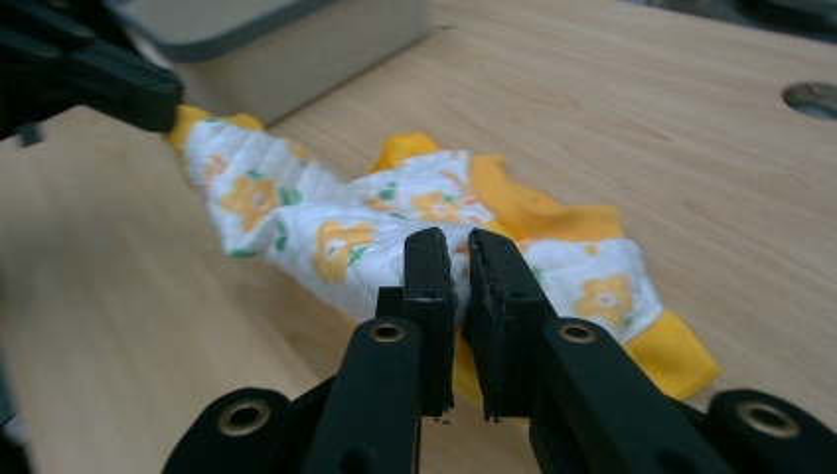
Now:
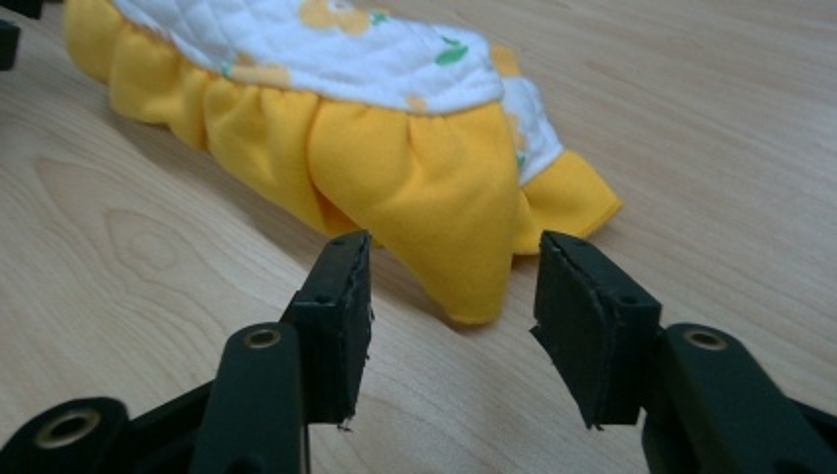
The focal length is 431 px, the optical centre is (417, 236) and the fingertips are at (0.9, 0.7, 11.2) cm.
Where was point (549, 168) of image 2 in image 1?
[651, 328]
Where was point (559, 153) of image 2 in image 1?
[659, 313]
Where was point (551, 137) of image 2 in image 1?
[652, 297]
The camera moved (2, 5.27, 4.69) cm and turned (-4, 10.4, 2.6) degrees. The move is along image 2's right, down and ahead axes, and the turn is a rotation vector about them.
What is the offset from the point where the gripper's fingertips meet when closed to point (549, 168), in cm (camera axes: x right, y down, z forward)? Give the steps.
Match in image 1: (651, 328)
Lens distortion: small
Without the rotation = (651, 328) rotated by (4, -10.4, -2.6) degrees = (559, 283)
Shift in y = 283 - 168 = 115 px
Pixels from centre = 283 - 236 = 47 px
Depth = (focal length * move down - pixels from centre * move ahead) / shift = (431 * 5.27 - 47 * 4.69) / 115 = (2271.37 - 220.43) / 115 = 2050.94 / 115 = 17.8 cm
Right of the camera = (x - centre x) * depth / focal length = (549 - 417) * 17.8 / 431 = 5.5 cm
Down from the camera = (y - centre y) * depth / focal length = (168 - 236) * 17.8 / 431 = -2.8 cm
Offset = (right, down, depth) - fingertips = (5.5, -2.8, 17.8) - (0.9, 0.7, 11.2) = (4.6, -3.5, 6.6) cm
Between the fingers? no
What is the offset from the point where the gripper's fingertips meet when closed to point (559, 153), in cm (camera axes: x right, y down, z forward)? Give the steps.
Match in image 1: (659, 313)
Lens distortion: small
Without the rotation = (659, 313) rotated by (4, -10.4, -2.6) degrees = (565, 269)
Shift in y = 269 - 153 = 116 px
Pixels from centre = 269 - 236 = 33 px
Depth = (focal length * move down - pixels from centre * move ahead) / shift = (431 * 5.27 - 33 * 4.69) / 116 = (2271.37 - 154.77) / 116 = 2116.6 / 116 = 18.2 cm
Right of the camera = (x - centre x) * depth / focal length = (559 - 417) * 18.2 / 431 = 6.0 cm
Down from the camera = (y - centre y) * depth / focal length = (153 - 236) * 18.2 / 431 = -3.5 cm
Offset = (right, down, depth) - fingertips = (6.0, -3.5, 18.2) - (0.9, 0.7, 11.2) = (5.1, -4.2, 7.0) cm
Between the fingers? no
